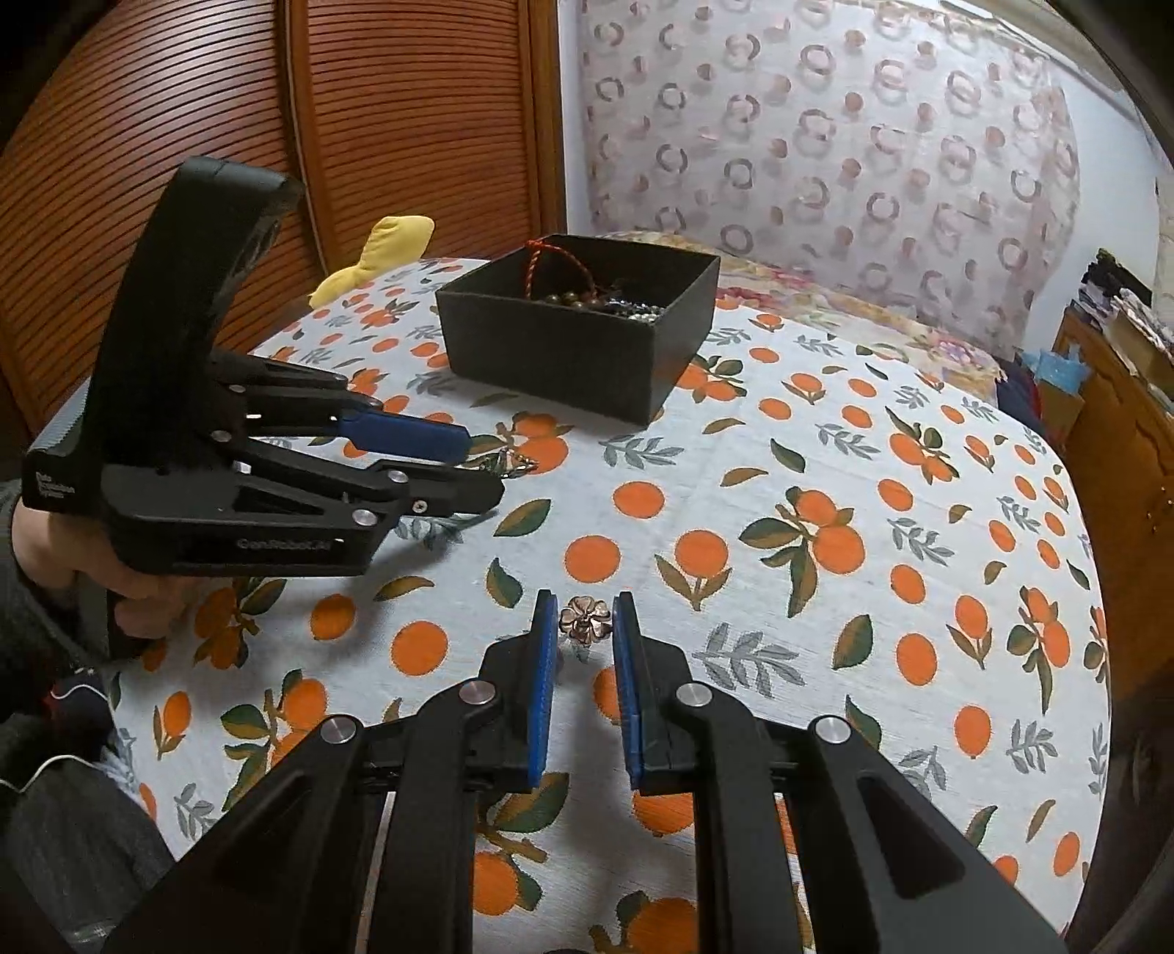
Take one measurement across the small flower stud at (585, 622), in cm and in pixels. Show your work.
Physical size: about 1.5 cm
Endpoints: (585, 596), (585, 646)
Size in pixels = 646 - 596 = 50 px
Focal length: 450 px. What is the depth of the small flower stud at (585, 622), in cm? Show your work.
Depth = focal length * physical size / size in pixels = 450 * 1.5 / 50 = 13.5 cm
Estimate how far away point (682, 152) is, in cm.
158.0
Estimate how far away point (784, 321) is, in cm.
30.9
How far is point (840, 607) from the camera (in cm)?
14.7
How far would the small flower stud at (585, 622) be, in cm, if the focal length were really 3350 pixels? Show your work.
Depth = focal length * physical size / size in pixels = 3350 * 1.5 / 50 = 100.5 cm
